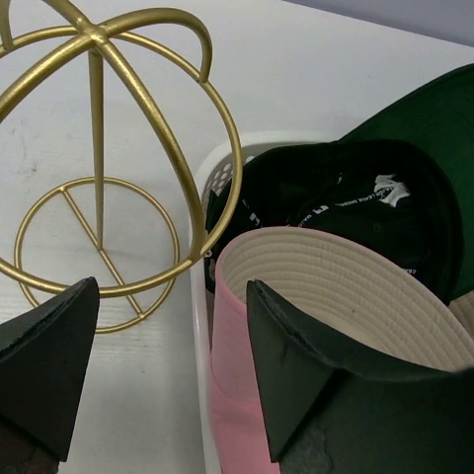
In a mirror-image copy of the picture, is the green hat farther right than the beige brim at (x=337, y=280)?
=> no
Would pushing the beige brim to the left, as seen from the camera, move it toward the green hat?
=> no
